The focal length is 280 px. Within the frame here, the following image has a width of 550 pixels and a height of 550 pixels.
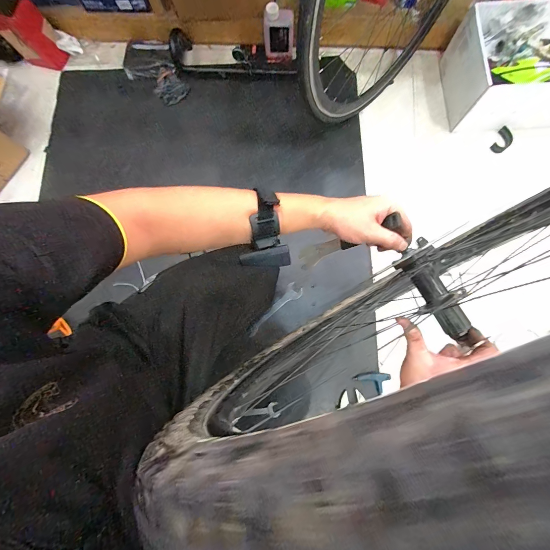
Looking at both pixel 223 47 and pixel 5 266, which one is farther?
pixel 223 47

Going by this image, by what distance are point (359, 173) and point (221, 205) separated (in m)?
0.856

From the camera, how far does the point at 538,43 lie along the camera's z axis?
31.30 inches

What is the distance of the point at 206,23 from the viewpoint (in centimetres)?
88.5

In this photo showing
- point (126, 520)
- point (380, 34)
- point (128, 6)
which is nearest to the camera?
point (126, 520)

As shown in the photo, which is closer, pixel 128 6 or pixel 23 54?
pixel 128 6

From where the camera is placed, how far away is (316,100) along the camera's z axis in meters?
0.706

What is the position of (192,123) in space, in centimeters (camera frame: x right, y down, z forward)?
(-29.9, -55.8, 101.4)

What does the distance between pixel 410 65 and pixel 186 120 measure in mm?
817

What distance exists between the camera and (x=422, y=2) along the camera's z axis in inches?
33.38

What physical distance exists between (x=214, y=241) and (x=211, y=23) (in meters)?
0.961

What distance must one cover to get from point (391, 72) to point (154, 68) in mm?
785

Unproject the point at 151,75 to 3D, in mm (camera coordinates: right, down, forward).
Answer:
(-424, -691, 960)

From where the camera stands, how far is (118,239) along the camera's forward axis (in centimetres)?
27.4

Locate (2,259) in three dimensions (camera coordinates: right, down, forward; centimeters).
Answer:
(-20.9, -1.3, 22.0)

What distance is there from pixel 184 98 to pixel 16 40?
53.1 cm

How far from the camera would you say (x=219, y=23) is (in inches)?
35.67

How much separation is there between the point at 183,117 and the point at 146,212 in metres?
0.878

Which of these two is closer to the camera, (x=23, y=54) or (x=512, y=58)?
(x=512, y=58)

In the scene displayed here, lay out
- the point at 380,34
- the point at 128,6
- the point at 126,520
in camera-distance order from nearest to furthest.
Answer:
the point at 126,520
the point at 128,6
the point at 380,34

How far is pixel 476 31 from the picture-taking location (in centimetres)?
81.2

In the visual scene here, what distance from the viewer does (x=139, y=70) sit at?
0.949 metres

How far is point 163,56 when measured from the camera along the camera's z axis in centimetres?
97.2
